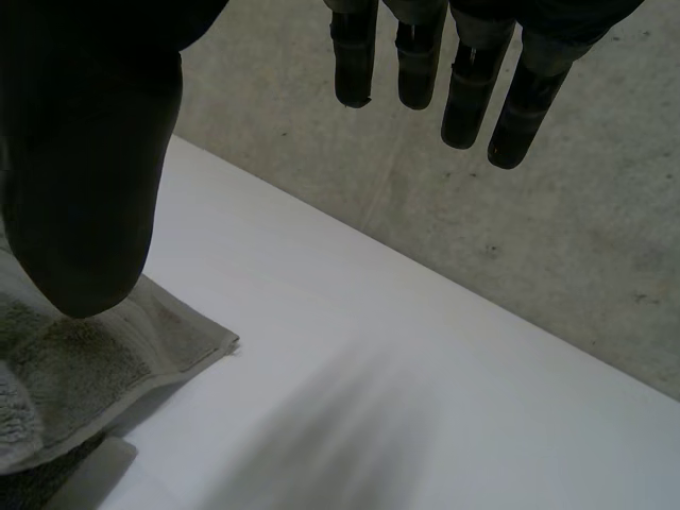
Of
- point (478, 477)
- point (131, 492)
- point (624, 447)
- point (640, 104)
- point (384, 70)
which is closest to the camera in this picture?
point (131, 492)

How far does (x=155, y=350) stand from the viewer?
11.20 inches

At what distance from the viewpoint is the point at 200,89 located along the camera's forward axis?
0.851 meters

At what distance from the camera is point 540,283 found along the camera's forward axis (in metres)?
0.628

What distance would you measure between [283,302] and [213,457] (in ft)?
0.673

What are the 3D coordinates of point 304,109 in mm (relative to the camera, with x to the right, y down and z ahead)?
(-57, -254, 751)

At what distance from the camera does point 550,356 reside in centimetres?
55.3

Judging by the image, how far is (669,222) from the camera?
0.541 metres

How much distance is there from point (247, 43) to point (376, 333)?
616 mm

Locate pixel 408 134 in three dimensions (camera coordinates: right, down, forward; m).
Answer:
(0.117, -0.189, 0.675)

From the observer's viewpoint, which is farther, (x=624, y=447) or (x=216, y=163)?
(x=216, y=163)

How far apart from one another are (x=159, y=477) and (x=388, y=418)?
0.177m

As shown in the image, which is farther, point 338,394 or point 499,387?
point 499,387

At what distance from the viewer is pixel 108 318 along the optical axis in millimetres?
276

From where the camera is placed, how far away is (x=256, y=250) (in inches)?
20.99

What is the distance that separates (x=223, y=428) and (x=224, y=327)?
10.0 centimetres

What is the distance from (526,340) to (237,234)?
1.371ft

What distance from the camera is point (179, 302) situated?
367 millimetres

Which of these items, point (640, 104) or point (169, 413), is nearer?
point (169, 413)

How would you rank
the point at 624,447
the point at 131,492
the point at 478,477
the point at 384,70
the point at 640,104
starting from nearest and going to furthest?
1. the point at 131,492
2. the point at 478,477
3. the point at 624,447
4. the point at 640,104
5. the point at 384,70

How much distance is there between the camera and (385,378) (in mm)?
383

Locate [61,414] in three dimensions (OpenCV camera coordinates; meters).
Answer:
(-0.140, 0.083, 0.211)

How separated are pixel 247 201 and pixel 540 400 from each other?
0.497m
